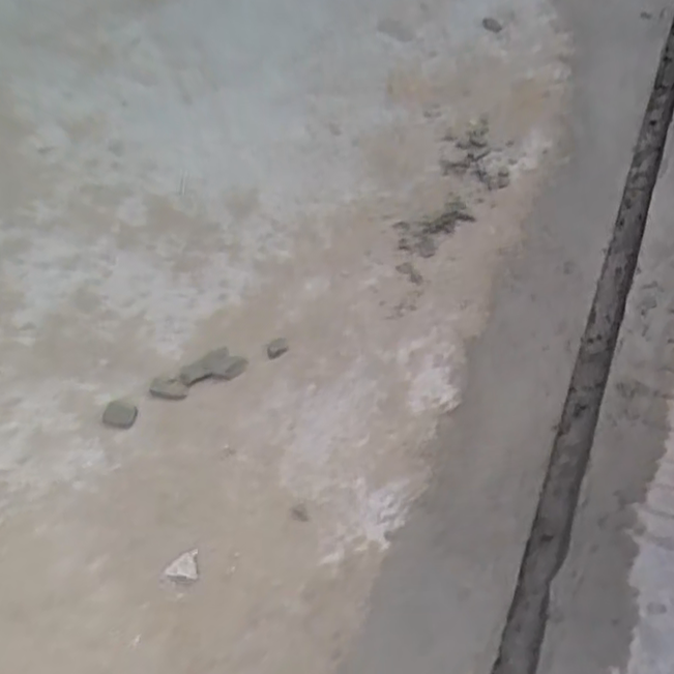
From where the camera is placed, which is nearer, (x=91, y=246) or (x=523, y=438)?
(x=523, y=438)

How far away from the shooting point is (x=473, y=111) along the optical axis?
26.39 inches

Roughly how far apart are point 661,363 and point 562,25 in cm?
41.6

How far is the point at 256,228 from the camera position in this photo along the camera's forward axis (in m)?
0.585

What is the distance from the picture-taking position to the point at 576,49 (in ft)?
2.392

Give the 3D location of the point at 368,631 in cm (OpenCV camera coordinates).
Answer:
(1.9, 18.0, 42.9)

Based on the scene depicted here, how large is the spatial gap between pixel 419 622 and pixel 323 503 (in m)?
0.097

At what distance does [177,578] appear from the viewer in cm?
44.5

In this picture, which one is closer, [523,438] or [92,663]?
[92,663]

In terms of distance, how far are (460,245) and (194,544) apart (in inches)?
12.37

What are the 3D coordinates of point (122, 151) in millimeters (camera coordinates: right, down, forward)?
(-195, -168, 631)

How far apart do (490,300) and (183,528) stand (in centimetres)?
28.8

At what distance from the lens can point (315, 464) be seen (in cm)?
48.7

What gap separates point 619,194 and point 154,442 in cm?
45.2

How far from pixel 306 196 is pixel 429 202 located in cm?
10.7

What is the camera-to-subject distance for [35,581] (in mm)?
440

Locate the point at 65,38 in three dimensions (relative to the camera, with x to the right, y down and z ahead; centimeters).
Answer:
(-26.6, -29.3, 68.0)

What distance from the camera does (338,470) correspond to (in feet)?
1.590

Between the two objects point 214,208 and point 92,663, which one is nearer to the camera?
point 92,663

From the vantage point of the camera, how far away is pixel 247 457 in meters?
0.488

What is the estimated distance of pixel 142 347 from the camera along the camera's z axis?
1.733 ft

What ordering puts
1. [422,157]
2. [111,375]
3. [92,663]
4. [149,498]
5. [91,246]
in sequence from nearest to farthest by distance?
1. [92,663]
2. [149,498]
3. [111,375]
4. [91,246]
5. [422,157]

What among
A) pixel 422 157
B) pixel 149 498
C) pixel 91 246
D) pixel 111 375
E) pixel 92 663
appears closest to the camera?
pixel 92 663
